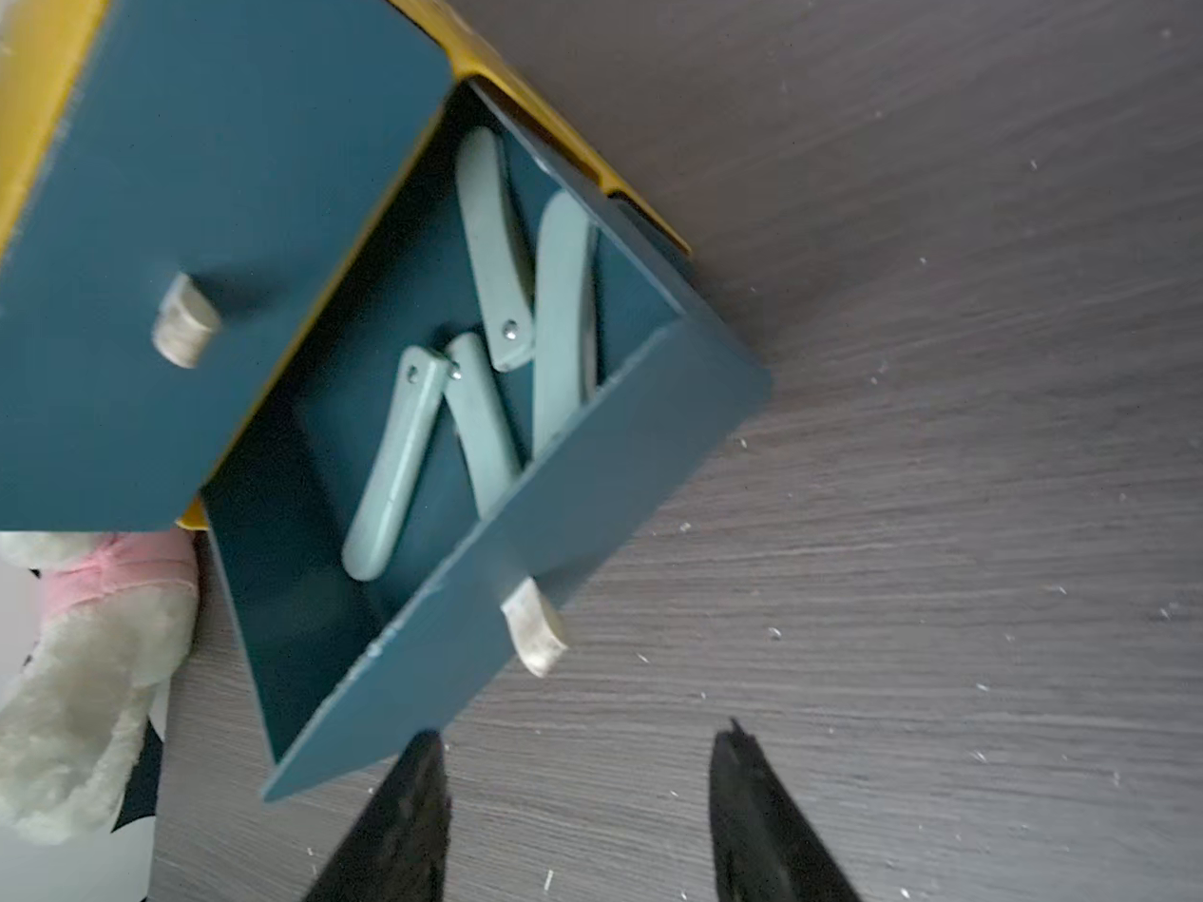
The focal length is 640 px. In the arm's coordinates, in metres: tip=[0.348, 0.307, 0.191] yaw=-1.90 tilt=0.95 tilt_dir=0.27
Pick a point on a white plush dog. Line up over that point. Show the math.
White plush dog: pixel (40, 774)
Where the gripper would land: (904, 662)
Gap right in the image ~ -0.430 m
Gap up in the image ~ -0.074 m
Image right, in the arm's axes = (cos(yaw), sin(yaw)) = (cos(-1.90), sin(-1.90)) = (-0.323, -0.946)
Image up, in the arm's axes = (-sin(yaw), cos(yaw)) = (0.946, -0.323)
Move = gap right * image right + gap up * image up = -0.430 * (-0.323, -0.946) + (-0.074) * (0.946, -0.323) = (0.069, 0.431) m
Target = tip + move = (0.348, 0.307) + (0.069, 0.431) = (0.417, 0.738) m
Length of the move = sqrt(0.069**2 + 0.431**2) = 0.436 m
Already lined up (within 0.02 m)? 0.436 >= 0.02, so no
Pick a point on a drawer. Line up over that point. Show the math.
Drawer: pixel (370, 659)
Where the gripper would land: (904, 662)
Gap right in the image ~ -0.093 m
Gap up in the image ~ 0.005 m
Image right, in the arm's axes = (cos(yaw), sin(yaw)) = (cos(-1.90), sin(-1.90)) = (-0.323, -0.946)
Image up, in the arm's axes = (-sin(yaw), cos(yaw)) = (0.946, -0.323)
Move = gap right * image right + gap up * image up = -0.093 * (-0.323, -0.946) + 0.005 * (0.946, -0.323) = (0.035, 0.086) m
Target = tip + move = (0.348, 0.307) + (0.035, 0.086) = (0.383, 0.393) m
Length of the move = sqrt(0.035**2 + 0.086**2) = 0.093 m
Already lined up (within 0.02 m)? 0.093 >= 0.02, so no
